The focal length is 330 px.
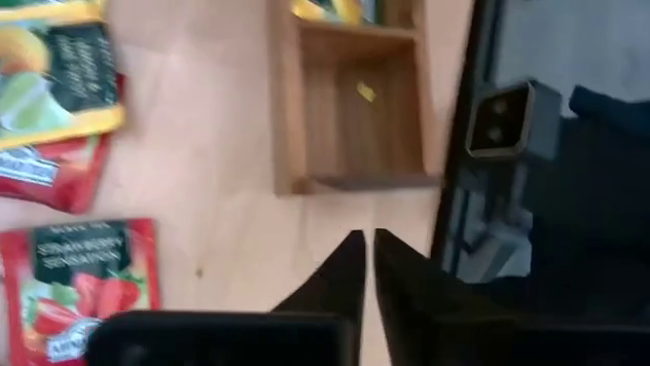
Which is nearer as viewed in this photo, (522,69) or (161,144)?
(161,144)

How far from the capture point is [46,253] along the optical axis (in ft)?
0.523

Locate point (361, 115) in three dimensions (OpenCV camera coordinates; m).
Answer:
(0.023, -0.042, 0.206)

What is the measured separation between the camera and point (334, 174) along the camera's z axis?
20.3cm

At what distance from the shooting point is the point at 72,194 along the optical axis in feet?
0.537

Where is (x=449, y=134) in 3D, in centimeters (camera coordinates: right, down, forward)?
(8.7, -3.4, 23.1)

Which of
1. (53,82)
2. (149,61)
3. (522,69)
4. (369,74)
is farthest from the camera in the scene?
(522,69)

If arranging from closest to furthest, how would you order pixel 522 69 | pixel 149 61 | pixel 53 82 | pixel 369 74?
pixel 53 82 < pixel 149 61 < pixel 369 74 < pixel 522 69

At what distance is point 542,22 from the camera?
25.5cm

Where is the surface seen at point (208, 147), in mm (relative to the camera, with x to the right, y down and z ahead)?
(-65, -20, 186)

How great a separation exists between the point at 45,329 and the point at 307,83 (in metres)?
0.183

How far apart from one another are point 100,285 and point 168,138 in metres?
0.082

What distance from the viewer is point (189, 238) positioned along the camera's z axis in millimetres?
181

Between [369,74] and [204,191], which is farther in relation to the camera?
[369,74]

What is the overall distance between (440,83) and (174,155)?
0.584ft

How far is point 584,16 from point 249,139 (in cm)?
29.4

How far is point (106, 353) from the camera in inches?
1.47

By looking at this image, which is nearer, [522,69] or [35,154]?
[35,154]

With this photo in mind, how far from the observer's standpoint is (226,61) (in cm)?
19.0

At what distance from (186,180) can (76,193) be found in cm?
5.1

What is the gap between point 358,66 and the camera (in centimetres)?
20.1

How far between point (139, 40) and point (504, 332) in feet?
0.679

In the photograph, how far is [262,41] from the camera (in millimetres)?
197
